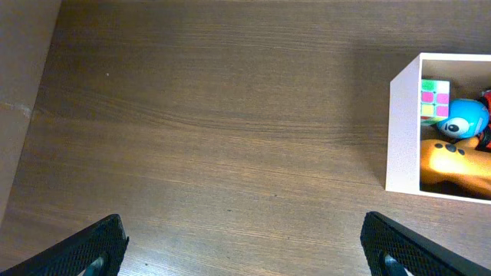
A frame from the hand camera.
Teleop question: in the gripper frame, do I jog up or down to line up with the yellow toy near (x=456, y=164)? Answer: Down.
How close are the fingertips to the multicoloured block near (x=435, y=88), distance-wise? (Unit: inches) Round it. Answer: About 16 in.
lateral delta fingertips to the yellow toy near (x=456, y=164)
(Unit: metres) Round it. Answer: Right 0.28 m.
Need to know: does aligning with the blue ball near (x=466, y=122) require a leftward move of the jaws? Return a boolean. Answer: False
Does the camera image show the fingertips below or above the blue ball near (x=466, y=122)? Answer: Below.
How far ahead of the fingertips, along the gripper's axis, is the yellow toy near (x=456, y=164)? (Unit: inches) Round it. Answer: About 8 in.
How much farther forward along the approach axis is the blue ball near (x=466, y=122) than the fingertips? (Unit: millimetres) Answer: About 253 mm.
